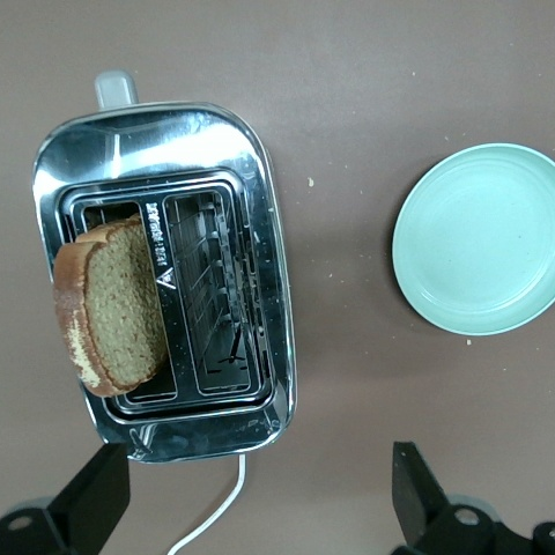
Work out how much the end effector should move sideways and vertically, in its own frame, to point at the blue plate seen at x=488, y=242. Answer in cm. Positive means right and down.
22, -8
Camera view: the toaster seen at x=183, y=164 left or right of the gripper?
left
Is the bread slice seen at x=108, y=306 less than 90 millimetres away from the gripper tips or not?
nope
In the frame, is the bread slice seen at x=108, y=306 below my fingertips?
nope
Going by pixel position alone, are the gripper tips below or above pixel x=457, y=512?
above
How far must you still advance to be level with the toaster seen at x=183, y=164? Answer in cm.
12
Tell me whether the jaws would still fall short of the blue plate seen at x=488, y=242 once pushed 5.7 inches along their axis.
yep
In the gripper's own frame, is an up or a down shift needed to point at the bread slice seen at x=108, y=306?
up
